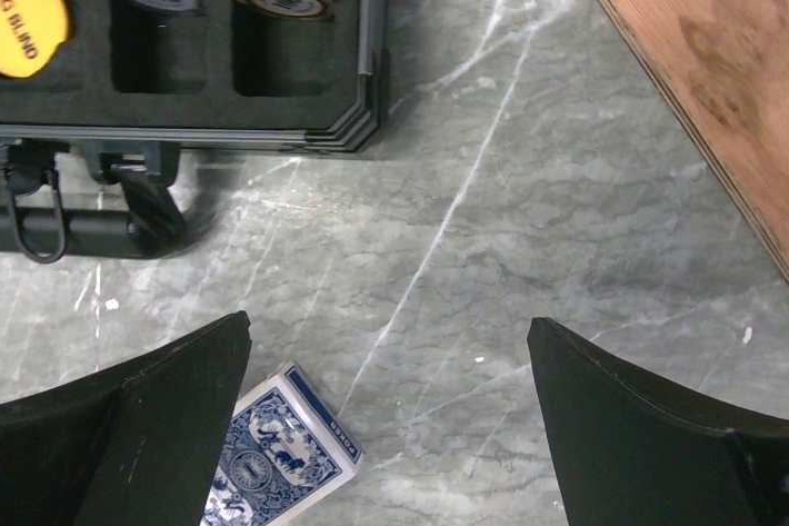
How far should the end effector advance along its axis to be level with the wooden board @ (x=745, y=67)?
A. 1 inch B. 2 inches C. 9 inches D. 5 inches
D

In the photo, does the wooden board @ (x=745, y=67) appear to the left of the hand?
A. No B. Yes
A

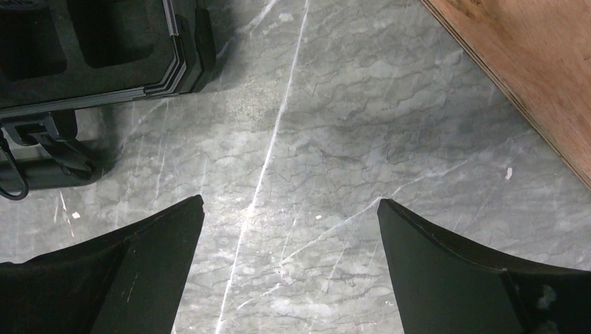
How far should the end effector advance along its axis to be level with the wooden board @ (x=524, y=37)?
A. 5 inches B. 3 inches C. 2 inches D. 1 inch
B

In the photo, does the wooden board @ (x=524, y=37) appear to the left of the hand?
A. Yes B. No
B

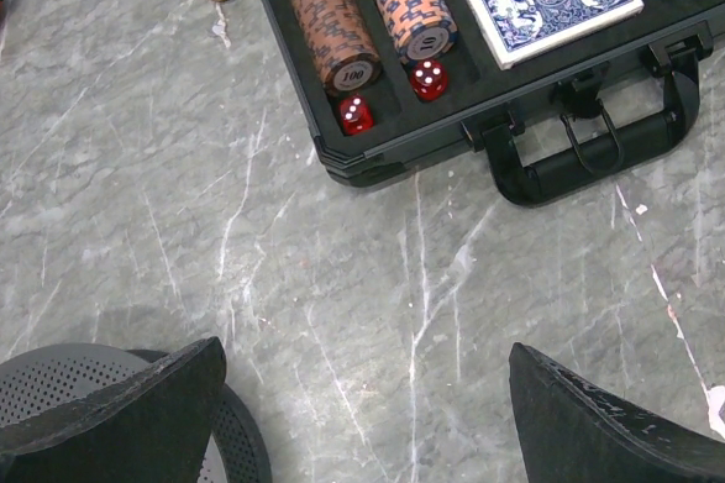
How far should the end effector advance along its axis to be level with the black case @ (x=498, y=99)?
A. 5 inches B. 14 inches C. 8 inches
C

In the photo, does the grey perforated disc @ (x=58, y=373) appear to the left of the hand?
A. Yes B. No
A

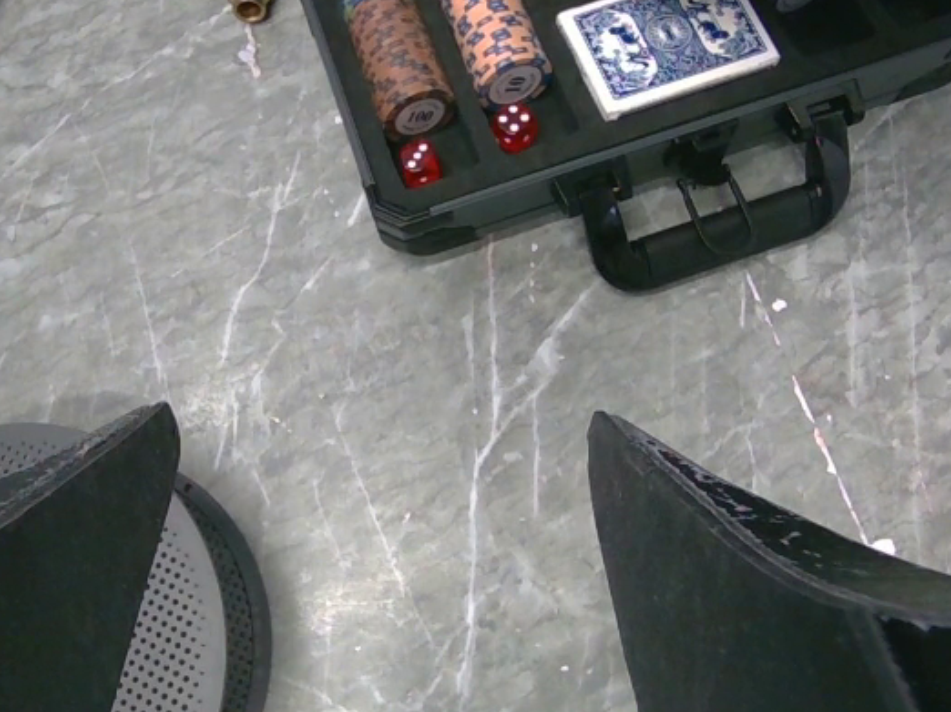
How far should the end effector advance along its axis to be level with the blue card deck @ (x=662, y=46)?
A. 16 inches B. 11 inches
B

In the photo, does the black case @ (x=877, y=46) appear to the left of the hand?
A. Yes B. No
B

